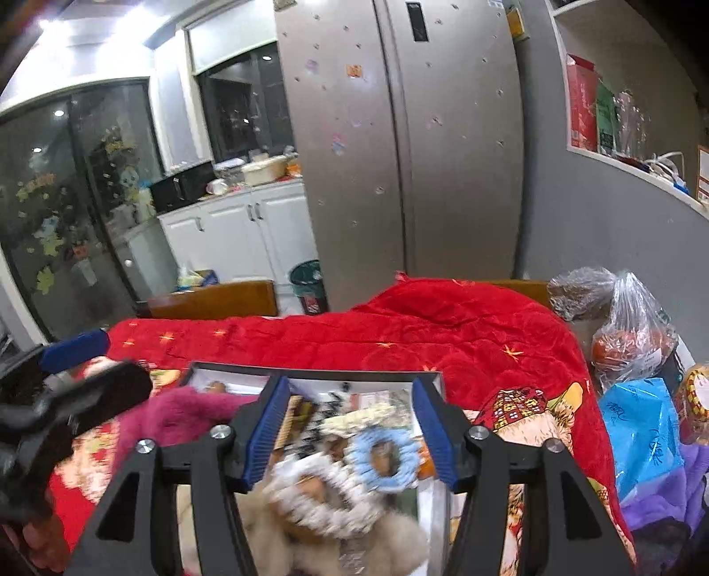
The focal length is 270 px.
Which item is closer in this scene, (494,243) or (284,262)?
(494,243)

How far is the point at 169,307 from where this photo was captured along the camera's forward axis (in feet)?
1.842

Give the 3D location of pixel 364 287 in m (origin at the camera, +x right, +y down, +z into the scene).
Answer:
(0.069, -0.086, 1.274)

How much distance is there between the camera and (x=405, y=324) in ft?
1.187

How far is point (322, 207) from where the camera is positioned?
106.3 centimetres

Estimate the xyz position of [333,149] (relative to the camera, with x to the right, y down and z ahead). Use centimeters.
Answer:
(-6.2, -59.1, 90.5)

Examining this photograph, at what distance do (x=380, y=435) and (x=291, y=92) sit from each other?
1.095 m

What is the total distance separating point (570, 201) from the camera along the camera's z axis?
1.997ft

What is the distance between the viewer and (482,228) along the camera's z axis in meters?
0.989

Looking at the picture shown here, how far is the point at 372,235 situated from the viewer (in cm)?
110.7

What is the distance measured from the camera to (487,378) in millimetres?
264

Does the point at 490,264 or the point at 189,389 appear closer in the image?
the point at 189,389

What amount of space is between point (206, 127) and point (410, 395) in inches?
92.06

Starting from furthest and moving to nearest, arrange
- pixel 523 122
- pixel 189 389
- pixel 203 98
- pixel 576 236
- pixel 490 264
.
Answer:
pixel 203 98
pixel 490 264
pixel 523 122
pixel 576 236
pixel 189 389

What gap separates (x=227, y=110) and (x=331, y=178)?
1464 mm

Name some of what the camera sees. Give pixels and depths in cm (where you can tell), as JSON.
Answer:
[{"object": "magenta plush", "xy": [177, 414], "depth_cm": 17.6}, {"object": "glossy blue bag", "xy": [643, 434]}]

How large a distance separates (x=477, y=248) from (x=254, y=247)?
1.346 m

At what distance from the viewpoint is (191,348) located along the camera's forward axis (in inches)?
15.42
